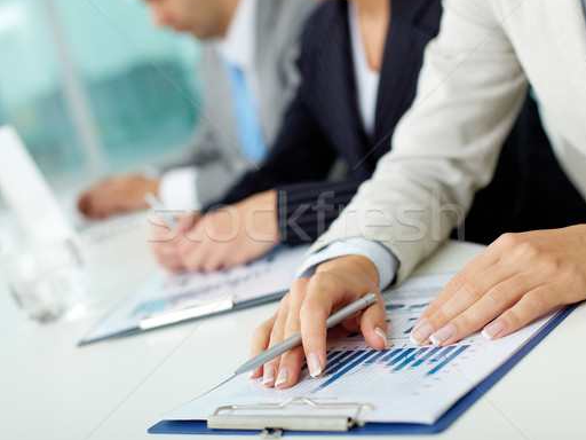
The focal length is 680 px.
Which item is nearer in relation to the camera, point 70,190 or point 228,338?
point 228,338

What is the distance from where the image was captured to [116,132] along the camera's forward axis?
9.86ft

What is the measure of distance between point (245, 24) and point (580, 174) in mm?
1026

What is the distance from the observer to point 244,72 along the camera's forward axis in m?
1.89

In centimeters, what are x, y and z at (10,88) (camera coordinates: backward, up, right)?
(-278, 53, -114)

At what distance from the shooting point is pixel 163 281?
1.01m

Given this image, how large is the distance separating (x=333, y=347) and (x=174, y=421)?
0.15 meters

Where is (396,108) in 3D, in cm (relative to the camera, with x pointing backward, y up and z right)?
(-116, 19, 18)

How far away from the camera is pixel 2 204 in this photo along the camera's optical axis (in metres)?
2.66

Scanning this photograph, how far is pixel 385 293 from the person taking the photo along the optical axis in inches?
28.0

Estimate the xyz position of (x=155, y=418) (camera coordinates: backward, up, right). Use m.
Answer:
(-0.55, -0.16, -0.11)

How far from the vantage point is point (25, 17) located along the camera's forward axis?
2.75 metres

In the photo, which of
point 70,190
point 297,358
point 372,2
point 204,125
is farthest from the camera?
point 70,190

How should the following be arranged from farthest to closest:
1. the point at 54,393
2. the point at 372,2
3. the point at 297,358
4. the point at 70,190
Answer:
the point at 70,190 > the point at 372,2 > the point at 54,393 > the point at 297,358

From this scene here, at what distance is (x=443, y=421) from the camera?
420 millimetres

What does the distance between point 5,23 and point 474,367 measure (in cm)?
275

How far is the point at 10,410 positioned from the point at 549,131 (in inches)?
36.2

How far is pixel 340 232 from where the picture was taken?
2.45 ft

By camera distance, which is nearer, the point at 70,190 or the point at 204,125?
the point at 204,125

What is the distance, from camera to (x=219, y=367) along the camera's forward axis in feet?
2.06

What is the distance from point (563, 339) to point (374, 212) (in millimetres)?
314

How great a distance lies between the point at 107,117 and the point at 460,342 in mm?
2664

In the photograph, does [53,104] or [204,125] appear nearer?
[204,125]
